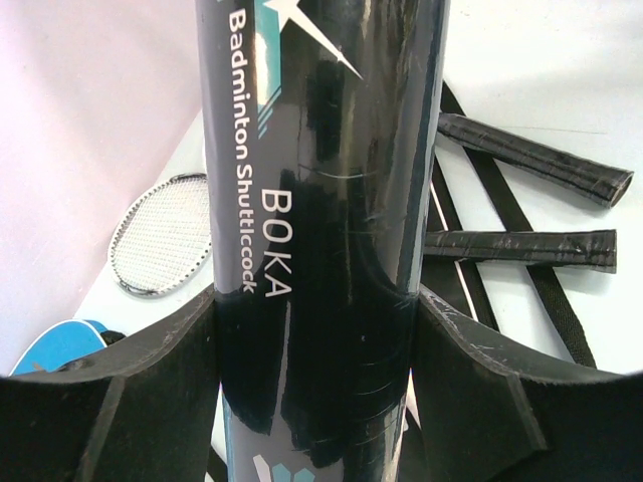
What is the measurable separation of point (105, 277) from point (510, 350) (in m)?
0.642

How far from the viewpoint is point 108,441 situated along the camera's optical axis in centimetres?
6.1

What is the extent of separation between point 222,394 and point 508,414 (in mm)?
87

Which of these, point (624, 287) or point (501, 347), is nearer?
point (501, 347)

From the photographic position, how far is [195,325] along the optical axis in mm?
100

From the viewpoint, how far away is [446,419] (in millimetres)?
98

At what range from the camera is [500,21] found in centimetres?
44.7

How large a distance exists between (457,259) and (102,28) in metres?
0.590

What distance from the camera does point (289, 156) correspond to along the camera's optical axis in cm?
8.9

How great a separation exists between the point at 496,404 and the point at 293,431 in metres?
0.059

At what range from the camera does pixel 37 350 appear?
55.5cm

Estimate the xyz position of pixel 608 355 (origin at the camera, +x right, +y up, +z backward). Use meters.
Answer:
(0.195, -0.077, -0.267)

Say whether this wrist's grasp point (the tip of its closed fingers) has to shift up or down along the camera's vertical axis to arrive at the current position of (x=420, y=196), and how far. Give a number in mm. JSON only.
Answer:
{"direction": "up", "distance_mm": 30}

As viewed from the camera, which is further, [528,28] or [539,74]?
[528,28]

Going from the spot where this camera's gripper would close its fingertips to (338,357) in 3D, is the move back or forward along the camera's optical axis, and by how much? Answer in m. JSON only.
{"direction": "back", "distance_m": 0.048}

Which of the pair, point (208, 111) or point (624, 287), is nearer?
point (208, 111)

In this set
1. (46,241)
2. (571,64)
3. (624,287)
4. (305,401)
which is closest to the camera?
(305,401)

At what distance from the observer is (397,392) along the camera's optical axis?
0.377ft

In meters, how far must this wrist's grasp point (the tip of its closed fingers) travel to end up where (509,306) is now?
0.220

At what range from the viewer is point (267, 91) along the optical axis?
0.086m

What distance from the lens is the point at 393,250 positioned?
100 millimetres

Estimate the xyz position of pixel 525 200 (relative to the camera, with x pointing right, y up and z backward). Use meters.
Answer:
(0.176, 0.038, -0.342)

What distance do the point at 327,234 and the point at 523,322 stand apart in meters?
0.264

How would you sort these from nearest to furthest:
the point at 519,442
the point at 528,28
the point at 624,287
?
the point at 519,442
the point at 624,287
the point at 528,28

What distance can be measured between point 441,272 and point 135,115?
545 mm

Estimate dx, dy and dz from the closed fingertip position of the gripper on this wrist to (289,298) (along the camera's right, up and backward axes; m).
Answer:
(-0.007, 0.004, 0.052)

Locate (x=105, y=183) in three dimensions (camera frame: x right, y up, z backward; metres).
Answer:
(-0.343, 0.095, -0.610)
